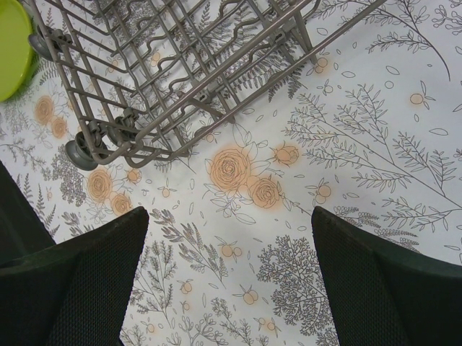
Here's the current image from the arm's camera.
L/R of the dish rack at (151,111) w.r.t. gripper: left
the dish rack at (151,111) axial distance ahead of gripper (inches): 6.2
